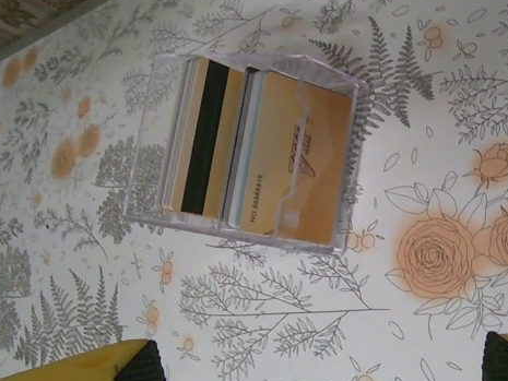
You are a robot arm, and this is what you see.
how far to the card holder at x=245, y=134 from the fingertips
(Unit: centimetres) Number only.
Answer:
15.5
